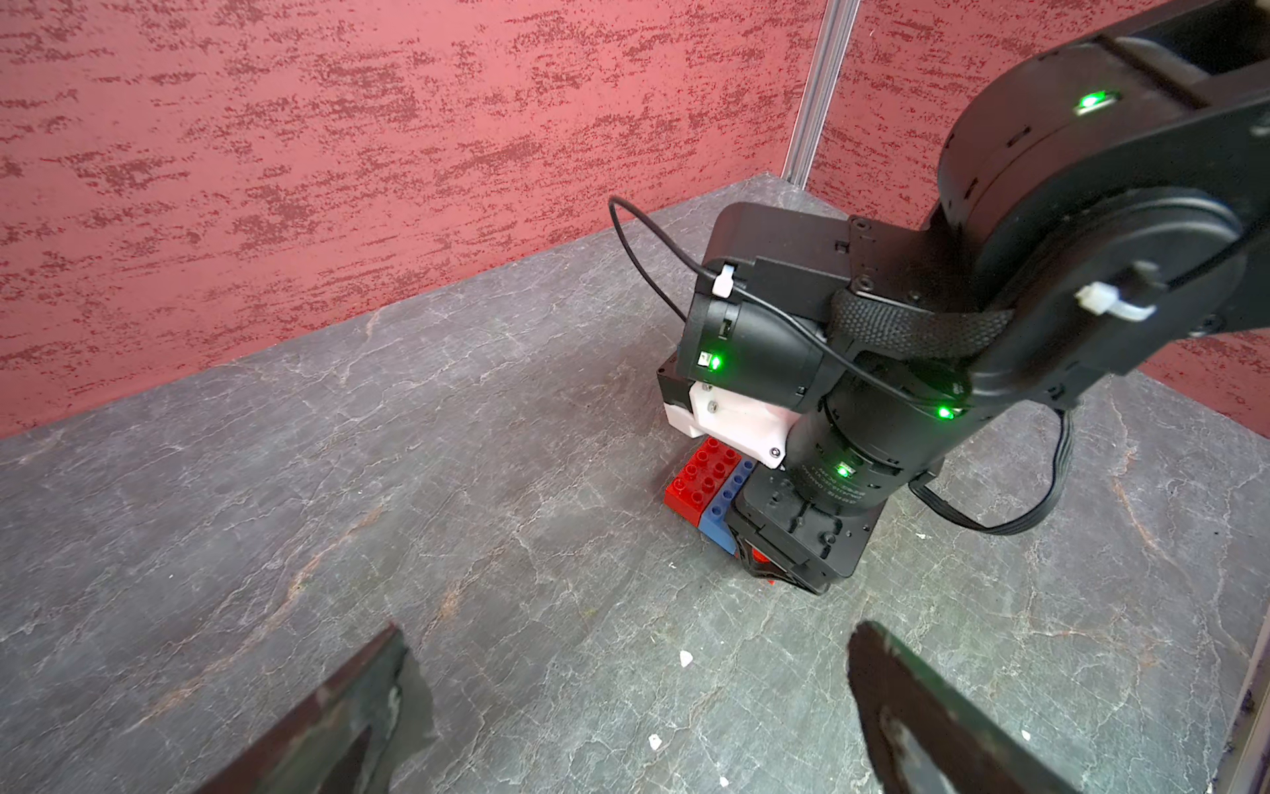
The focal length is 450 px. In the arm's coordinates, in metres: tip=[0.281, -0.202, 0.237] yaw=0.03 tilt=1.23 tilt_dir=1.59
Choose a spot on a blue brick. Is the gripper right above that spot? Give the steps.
Blue brick: pixel (712, 525)
Where the gripper would land: (617, 774)
Offset right in the image ≈ 0.065 m
Offset up in the image ≈ 0.129 m
Image right, in the arm's axes = (cos(yaw), sin(yaw)) = (cos(0.03), sin(0.03)) = (1.000, 0.030)
Image up, in the arm's axes = (-sin(yaw), cos(yaw)) = (-0.030, 1.000)
Move = offset right * image right + offset up * image up = 0.065 * (1.000, 0.030) + 0.129 * (-0.030, 1.000) = (0.061, 0.131) m
Target = tip + move = (0.281, -0.202) + (0.061, 0.131) = (0.342, -0.071) m
Distance to move = sqrt(0.061^2 + 0.131^2) = 0.145 m
Lined up (within 0.02 m)? 0.145 >= 0.02, so no
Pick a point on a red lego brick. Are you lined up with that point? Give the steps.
Red lego brick: pixel (690, 491)
Where the gripper would land: (617, 774)
Offset right in the image ≈ 0.052 m
Offset up in the image ≈ 0.155 m
Image right, in the arm's axes = (cos(yaw), sin(yaw)) = (cos(0.03), sin(0.03)) = (1.000, 0.030)
Image up, in the arm's axes = (-sin(yaw), cos(yaw)) = (-0.030, 1.000)
Move = offset right * image right + offset up * image up = 0.052 * (1.000, 0.030) + 0.155 * (-0.030, 1.000) = (0.047, 0.157) m
Target = tip + move = (0.281, -0.202) + (0.047, 0.157) = (0.328, -0.045) m
Distance to move = sqrt(0.047^2 + 0.157^2) = 0.164 m
Lined up (within 0.02 m)? 0.164 >= 0.02, so no
